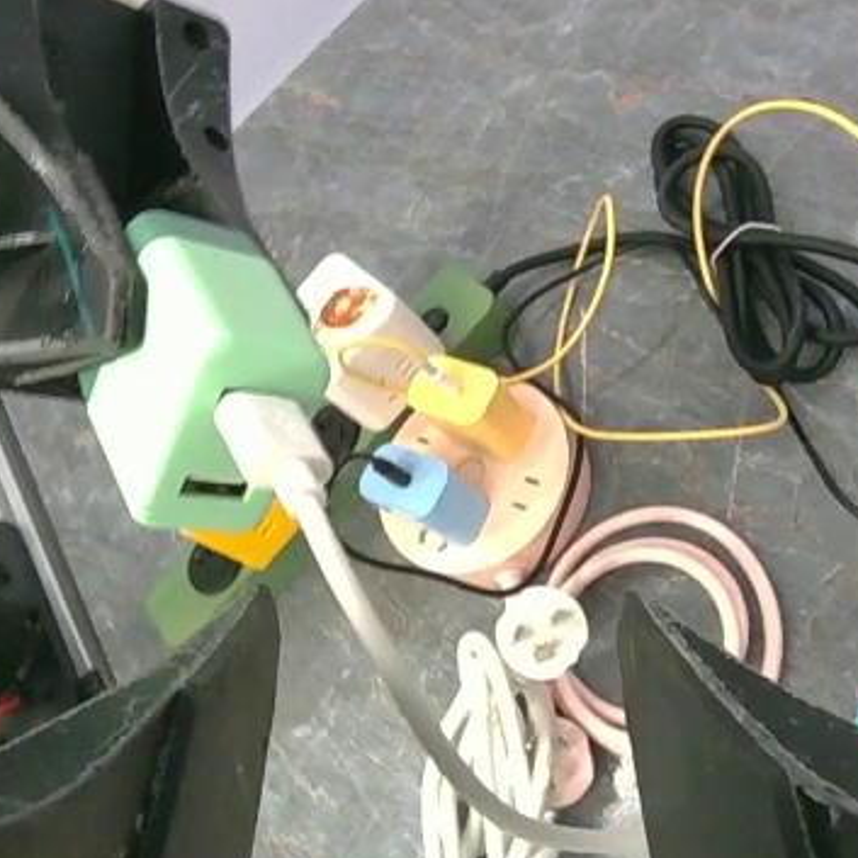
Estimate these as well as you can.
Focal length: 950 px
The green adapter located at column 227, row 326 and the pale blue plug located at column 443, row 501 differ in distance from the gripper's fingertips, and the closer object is the green adapter.
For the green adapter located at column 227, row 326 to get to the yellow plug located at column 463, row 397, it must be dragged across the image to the right.
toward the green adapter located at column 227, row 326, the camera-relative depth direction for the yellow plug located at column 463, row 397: closer
